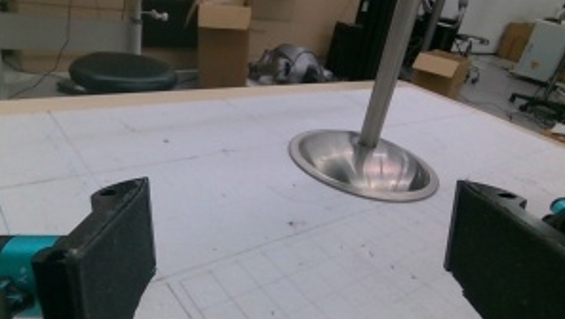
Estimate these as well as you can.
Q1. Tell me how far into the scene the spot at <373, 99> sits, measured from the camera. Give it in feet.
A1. It's roughly 1.3 feet from the lens.

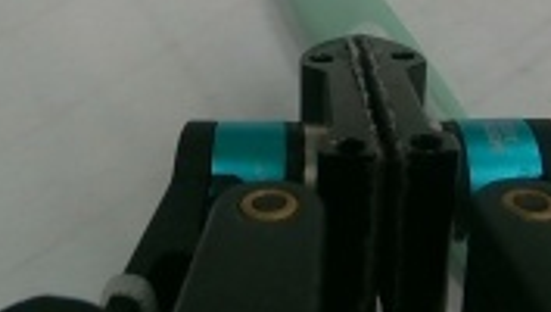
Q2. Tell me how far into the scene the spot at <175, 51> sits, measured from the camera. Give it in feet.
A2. It's roughly 0.4 feet from the lens.

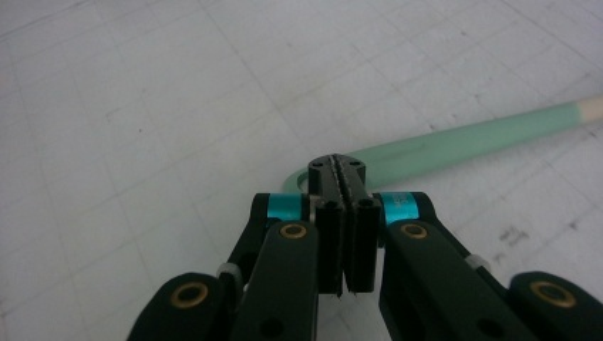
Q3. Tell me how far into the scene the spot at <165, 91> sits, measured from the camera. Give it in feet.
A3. It's roughly 0.5 feet from the lens.

